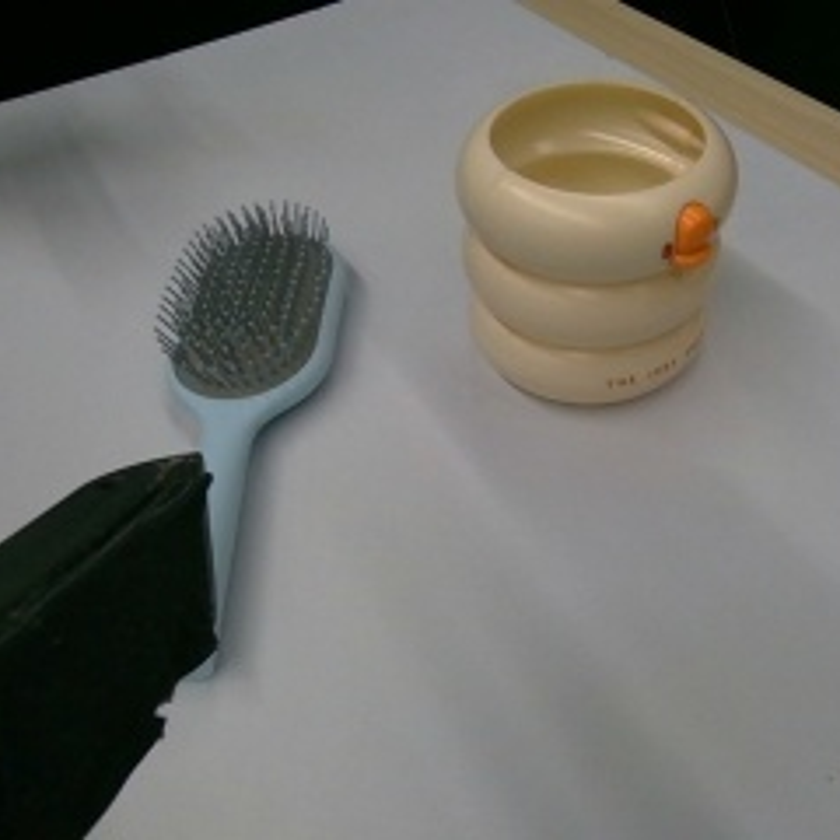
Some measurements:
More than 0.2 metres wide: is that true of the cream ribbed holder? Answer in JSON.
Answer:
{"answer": false}
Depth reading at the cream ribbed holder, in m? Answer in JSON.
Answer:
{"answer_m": 0.325}
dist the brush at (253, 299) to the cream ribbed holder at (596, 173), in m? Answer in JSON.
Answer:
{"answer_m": 0.159}
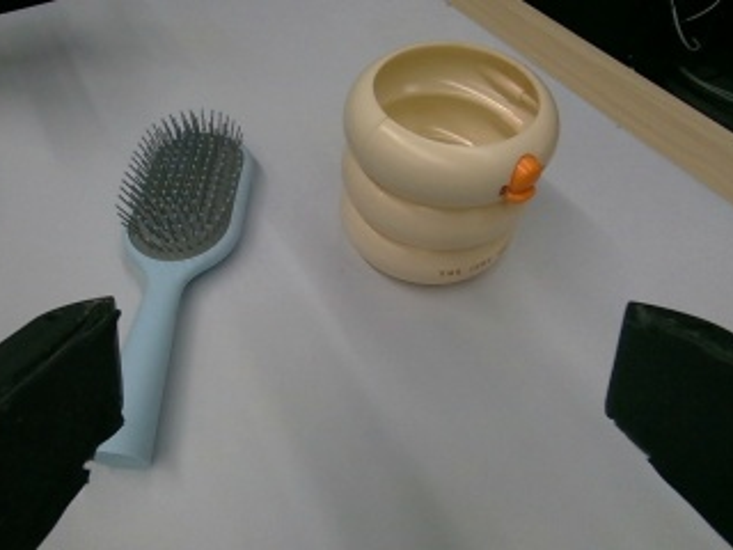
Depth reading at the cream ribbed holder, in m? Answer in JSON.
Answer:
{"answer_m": 0.284}
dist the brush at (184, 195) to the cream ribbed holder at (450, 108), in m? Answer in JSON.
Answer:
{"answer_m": 0.163}
